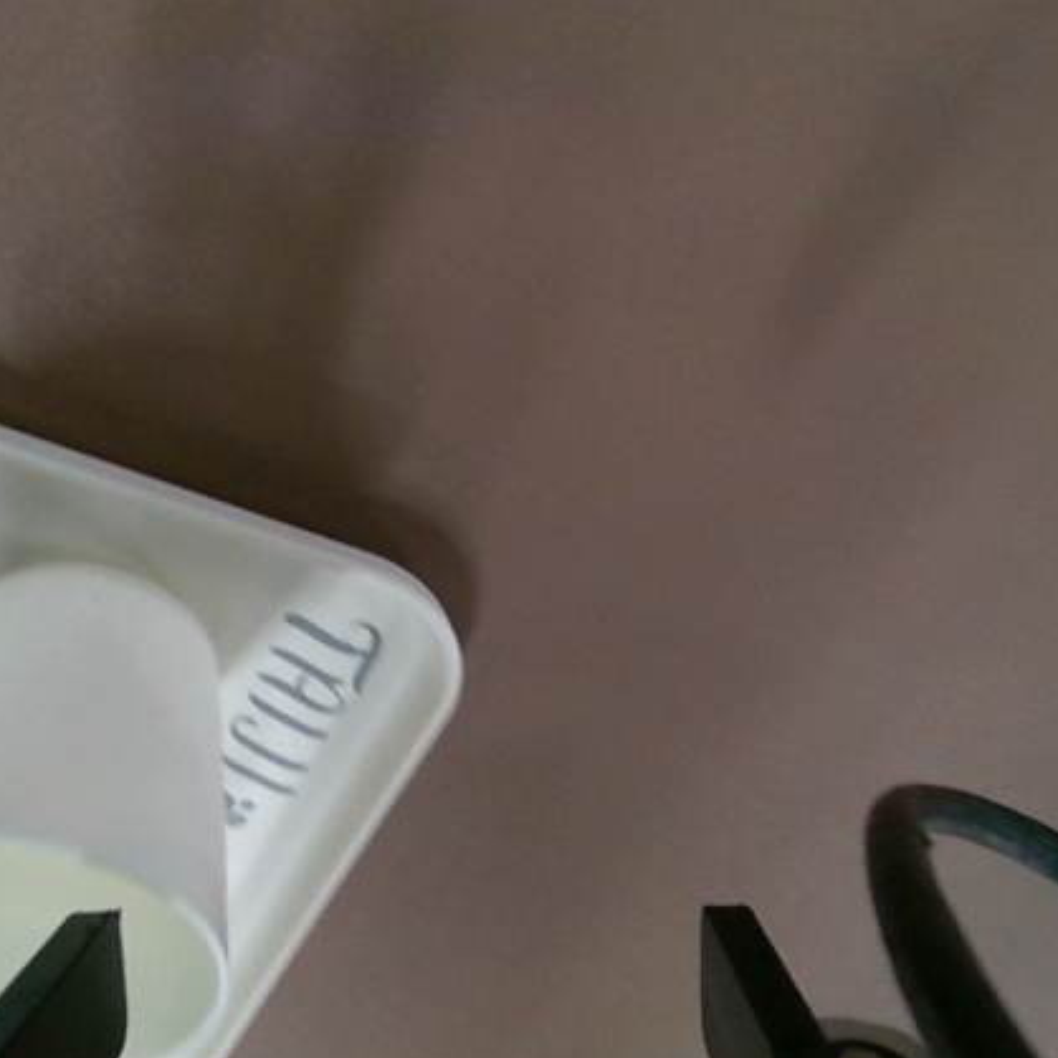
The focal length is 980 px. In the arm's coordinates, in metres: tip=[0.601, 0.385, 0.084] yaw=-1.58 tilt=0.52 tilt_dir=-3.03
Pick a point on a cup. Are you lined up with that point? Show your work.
Cup: at (3, 803)
Going straight down, the gripper lands at: (401, 623)
Gap right in the image ≈ -0.059 m
Gap up in the image ≈ 0.031 m (as if seen from straight overhead; perspective puts the point's pixel below the landing spot)
Image right, in the arm's axes = (cos(yaw), sin(yaw)) = (cos(-1.58), sin(-1.58)) = (-0.009, -1.000)
Image up, in the arm's axes = (-sin(yaw), cos(yaw)) = (1.000, -0.009)
Move = gap right · image right + gap up · image up = -0.059 · (-0.009, -1.000) + 0.031 · (1.000, -0.009) = (0.032, 0.059) m
Target = tip + move = (0.601, 0.385) + (0.032, 0.059) = (0.633, 0.444) m
Distance to move = √(0.032² + 0.059²) = 0.067 m
Lined up (within 0.02 m)? 0.067 ≥ 0.02, so no
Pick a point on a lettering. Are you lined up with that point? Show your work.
Lettering: at (297, 712)
Going straight down, the gripper lands at: (401, 623)
Gap right in the image ≈ -0.028 m
Gap up in the image ≈ -0.028 m
Image right, in the arm's axes = (cos(yaw), sin(yaw)) = (cos(-1.58), sin(-1.58)) = (-0.009, -1.000)
Image up, in the arm's axes = (-sin(yaw), cos(yaw)) = (1.000, -0.009)
Move = gap right · image right + gap up · image up = -0.028 · (-0.009, -1.000) + (-0.028) · (1.000, -0.009) = (-0.028, 0.028) m
Target = tip + move = (0.601, 0.385) + (-0.028, 0.028) = (0.573, 0.413) m
Distance to move = √((-0.028)² + 0.028²) = 0.040 m
Lined up (within 0.02 m)? 0.040 ≥ 0.02, so no
